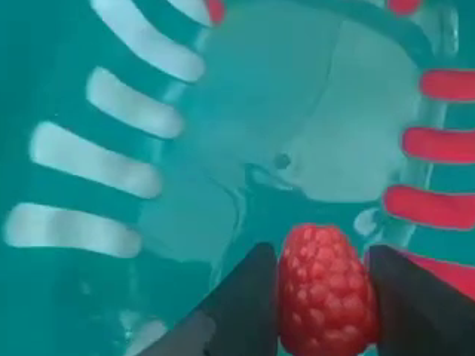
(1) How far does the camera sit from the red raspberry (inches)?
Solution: Approximately 3.9 in.
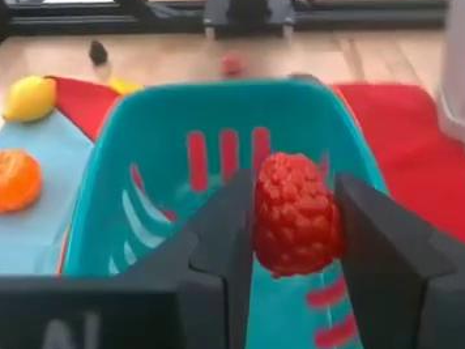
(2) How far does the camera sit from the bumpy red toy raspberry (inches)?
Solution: Approximately 3.9 in.
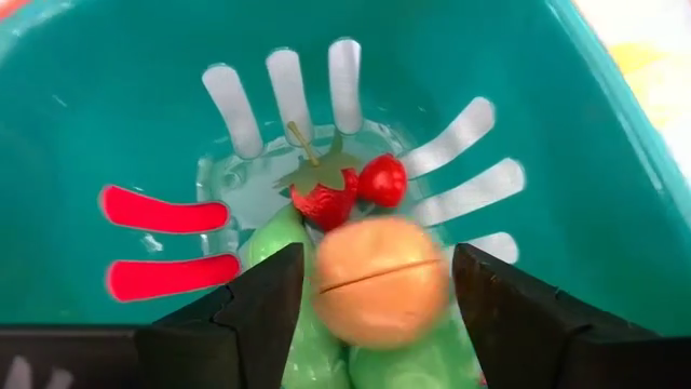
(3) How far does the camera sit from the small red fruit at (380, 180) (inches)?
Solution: Approximately 6.4 in.
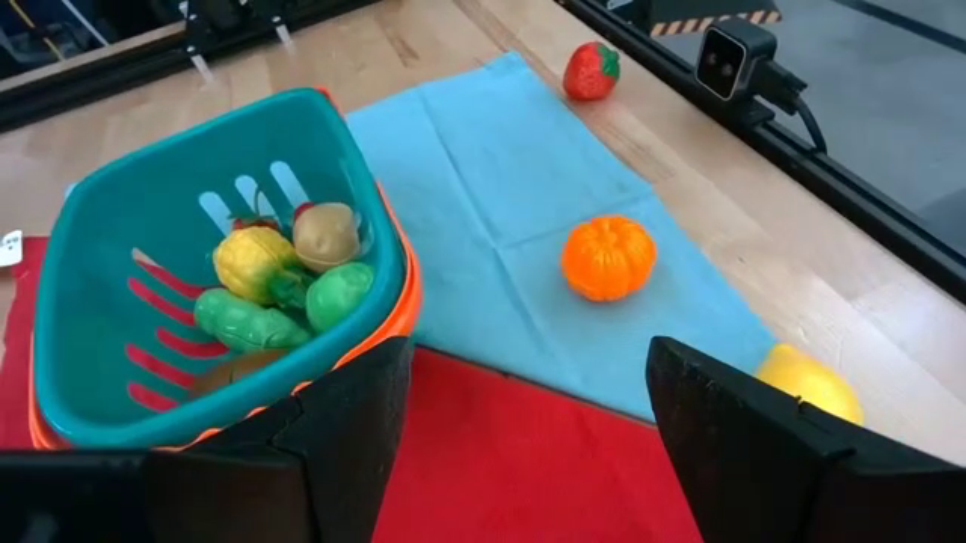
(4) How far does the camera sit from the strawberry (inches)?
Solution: Approximately 15.5 in.
